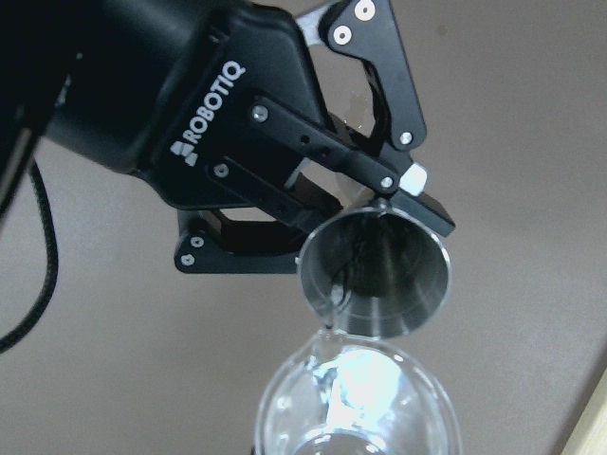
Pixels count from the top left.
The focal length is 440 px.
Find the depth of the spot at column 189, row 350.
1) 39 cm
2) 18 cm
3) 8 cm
1

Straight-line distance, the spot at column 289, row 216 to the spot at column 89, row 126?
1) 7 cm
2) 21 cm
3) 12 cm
1

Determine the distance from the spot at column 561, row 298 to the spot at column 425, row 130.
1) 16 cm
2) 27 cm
2

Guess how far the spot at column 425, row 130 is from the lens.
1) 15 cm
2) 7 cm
1

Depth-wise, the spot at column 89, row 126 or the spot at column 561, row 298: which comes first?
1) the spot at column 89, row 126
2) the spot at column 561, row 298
1

